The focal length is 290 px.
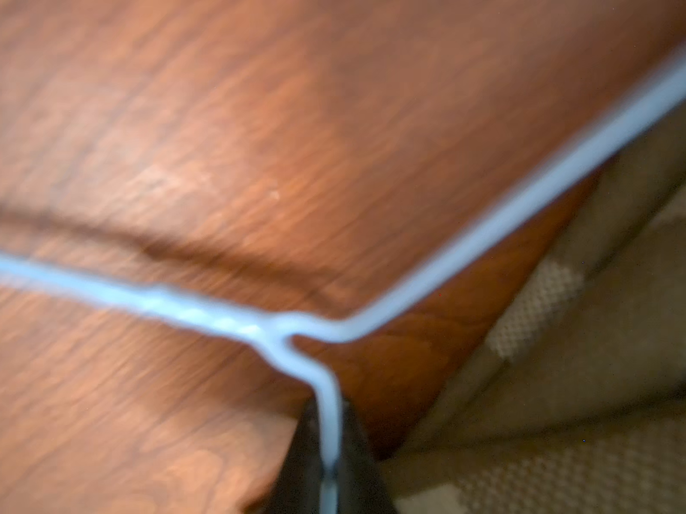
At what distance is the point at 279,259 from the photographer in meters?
0.068

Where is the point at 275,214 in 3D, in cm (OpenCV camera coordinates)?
(-1.5, -0.9, 6.3)

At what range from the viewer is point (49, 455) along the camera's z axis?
0.241 feet

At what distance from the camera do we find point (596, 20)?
65mm

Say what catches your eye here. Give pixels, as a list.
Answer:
- hanger (557, 176)

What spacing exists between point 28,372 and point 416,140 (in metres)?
0.101

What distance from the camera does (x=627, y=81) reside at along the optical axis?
74mm

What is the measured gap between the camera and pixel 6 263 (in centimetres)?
5.2

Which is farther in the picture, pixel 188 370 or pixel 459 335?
pixel 459 335

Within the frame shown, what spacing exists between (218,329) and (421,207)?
0.057 metres

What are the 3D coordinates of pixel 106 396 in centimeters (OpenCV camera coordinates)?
(-6.0, 3.3, 7.1)

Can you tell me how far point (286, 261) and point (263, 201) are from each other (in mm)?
15

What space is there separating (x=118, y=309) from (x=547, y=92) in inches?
4.29

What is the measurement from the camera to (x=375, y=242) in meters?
0.073

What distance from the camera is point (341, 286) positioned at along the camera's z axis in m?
0.076

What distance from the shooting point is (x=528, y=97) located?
68 mm

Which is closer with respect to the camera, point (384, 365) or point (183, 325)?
point (183, 325)
